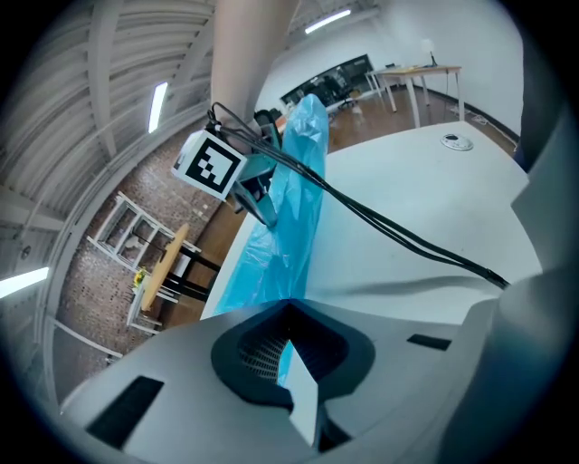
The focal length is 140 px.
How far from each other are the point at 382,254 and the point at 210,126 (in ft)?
0.879

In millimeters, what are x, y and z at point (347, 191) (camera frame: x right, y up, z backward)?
(108, 63, -221)

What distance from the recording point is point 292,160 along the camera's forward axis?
0.119 m

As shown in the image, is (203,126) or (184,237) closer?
(184,237)

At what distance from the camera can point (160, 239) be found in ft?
7.960

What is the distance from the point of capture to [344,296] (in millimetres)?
134

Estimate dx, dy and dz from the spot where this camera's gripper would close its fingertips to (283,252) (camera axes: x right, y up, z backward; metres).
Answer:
(-0.012, 0.013, -0.112)

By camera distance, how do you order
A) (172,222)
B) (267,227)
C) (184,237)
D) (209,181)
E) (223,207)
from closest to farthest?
(209,181) → (267,227) → (184,237) → (172,222) → (223,207)

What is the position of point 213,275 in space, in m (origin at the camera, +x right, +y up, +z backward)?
(-1.080, -0.696, -1.827)

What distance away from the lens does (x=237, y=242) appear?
0.331m

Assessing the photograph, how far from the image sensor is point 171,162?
2.640m

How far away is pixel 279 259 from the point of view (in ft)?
0.719

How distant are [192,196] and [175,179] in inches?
23.22

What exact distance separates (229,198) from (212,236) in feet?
4.473

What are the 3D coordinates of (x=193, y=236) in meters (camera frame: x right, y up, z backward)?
(-2.323, -0.200, -3.038)

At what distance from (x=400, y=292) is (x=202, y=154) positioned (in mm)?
260

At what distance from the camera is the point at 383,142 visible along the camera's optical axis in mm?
236

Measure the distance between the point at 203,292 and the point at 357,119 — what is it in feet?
13.816

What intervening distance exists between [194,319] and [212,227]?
211.4 cm

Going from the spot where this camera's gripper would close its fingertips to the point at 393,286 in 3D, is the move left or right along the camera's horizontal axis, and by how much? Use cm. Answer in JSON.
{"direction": "right", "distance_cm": 10.0}

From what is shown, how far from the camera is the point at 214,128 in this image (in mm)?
142

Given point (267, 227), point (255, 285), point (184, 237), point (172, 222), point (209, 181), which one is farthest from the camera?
point (172, 222)

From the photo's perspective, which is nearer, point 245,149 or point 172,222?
point 245,149

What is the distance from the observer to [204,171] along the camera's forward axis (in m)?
0.143

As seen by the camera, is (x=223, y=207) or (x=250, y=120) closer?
(x=250, y=120)

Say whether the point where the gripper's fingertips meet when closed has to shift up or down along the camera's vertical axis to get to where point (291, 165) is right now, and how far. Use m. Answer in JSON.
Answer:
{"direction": "up", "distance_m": 0.112}

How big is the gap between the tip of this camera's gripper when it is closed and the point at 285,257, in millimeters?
104
